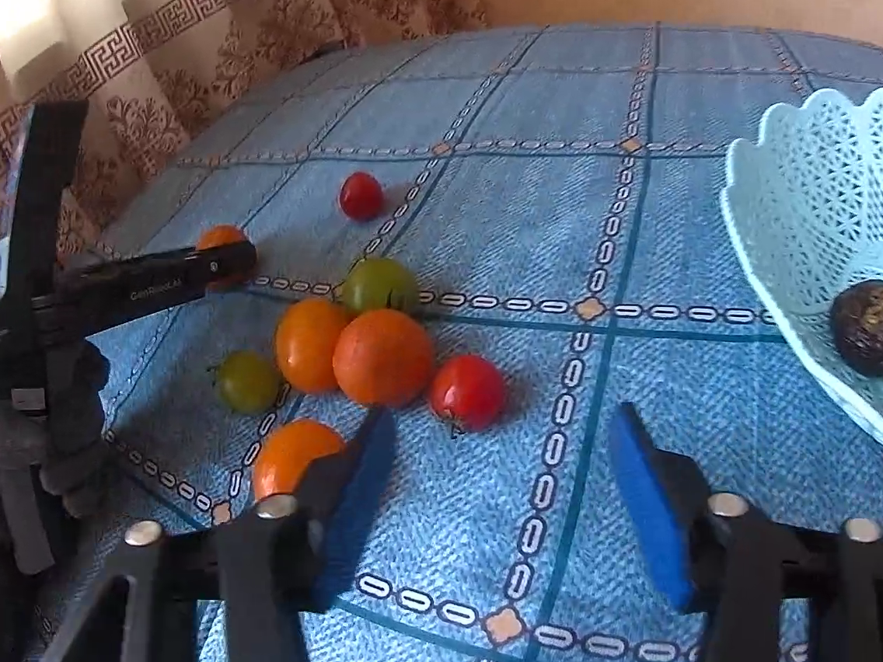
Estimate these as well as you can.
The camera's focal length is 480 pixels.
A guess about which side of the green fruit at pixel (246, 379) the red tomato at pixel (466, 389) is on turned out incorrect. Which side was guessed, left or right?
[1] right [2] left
2
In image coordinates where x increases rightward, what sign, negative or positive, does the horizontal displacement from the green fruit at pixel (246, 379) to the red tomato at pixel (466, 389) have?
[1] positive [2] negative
1
